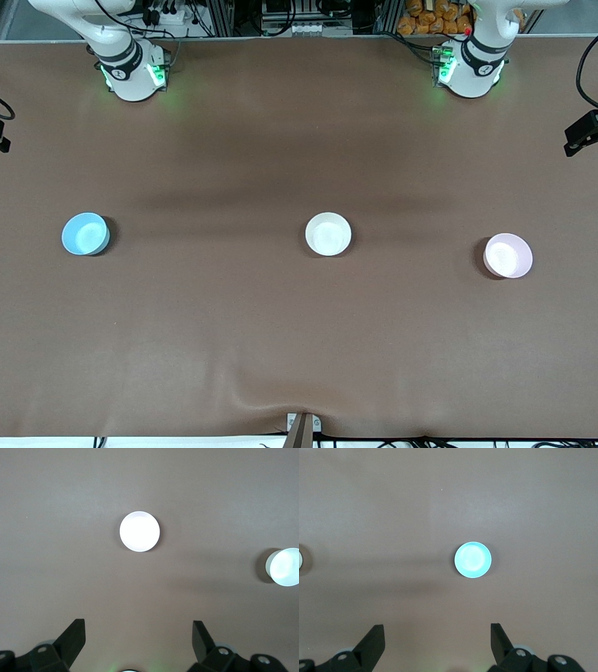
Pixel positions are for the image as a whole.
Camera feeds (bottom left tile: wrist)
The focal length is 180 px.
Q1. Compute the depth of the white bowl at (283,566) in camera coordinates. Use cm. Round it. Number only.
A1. 56

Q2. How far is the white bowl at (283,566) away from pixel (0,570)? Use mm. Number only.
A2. 936

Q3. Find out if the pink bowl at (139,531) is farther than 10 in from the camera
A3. yes

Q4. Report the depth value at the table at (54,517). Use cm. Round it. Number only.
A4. 59

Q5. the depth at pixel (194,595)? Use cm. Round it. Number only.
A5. 61

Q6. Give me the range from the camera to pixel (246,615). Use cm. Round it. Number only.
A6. 62

